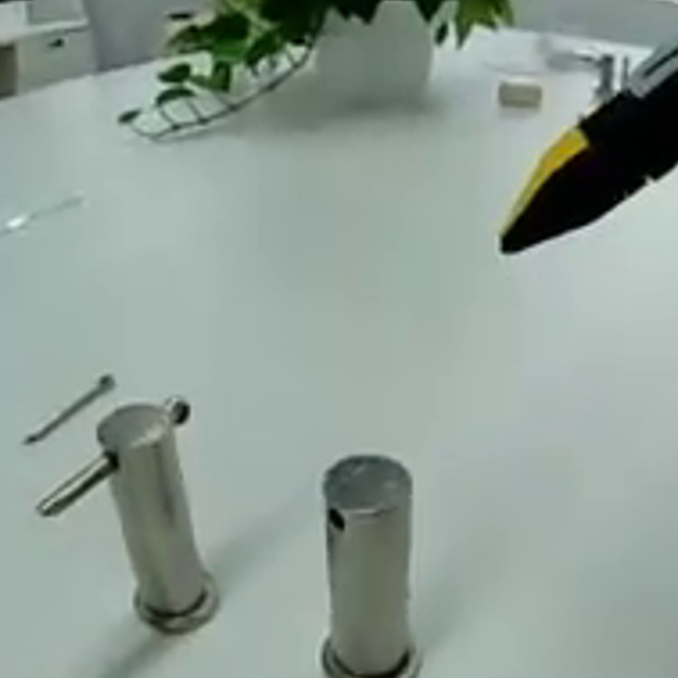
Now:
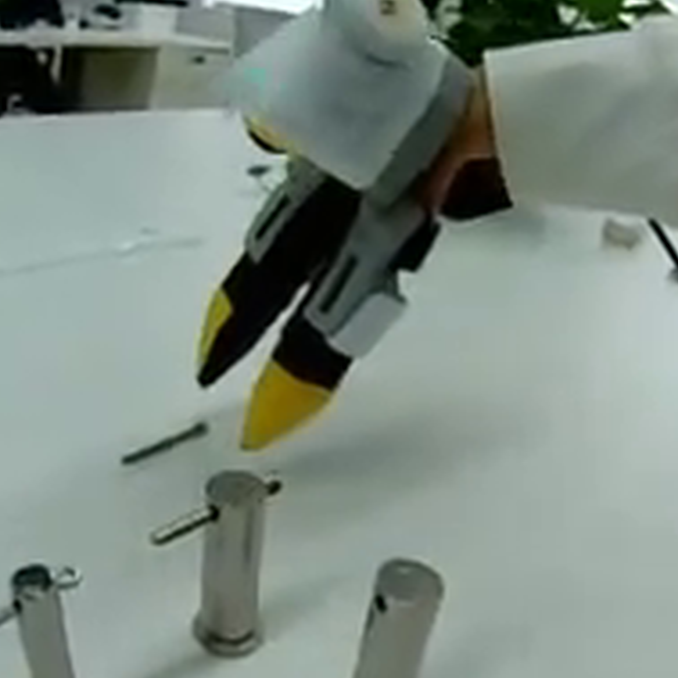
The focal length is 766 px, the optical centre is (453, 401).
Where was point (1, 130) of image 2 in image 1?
out of view
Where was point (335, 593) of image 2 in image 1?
[290, 526]
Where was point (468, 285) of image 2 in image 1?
[365, 179]
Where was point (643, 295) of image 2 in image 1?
hidden
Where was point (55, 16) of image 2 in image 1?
out of view
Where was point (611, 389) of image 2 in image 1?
hidden
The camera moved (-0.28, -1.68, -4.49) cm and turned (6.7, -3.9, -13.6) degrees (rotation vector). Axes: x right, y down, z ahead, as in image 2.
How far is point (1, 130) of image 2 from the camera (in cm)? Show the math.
Same point in image 1: out of view, so can't triangulate
Depth by eye ~ 86.0 cm
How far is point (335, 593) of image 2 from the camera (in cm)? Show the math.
Same point in image 1: (290, 526)
Lens distortion: small
With the camera's turn undone = (290, 526) rotated by (-6.7, 3.9, 13.6) degrees = (305, 580)
Shift in x = 305 - 335 = -30 px
Pixels from centre = 305 - 453 = -148 px
Depth = (focal length * move right - pixels from centre * move ahead) / shift = (766 * (-0.28) - (-148) * (-4.49)) / (-30) = (-214.48 - 664.52) / (-30) = -879 / (-30) = 29.3 cm
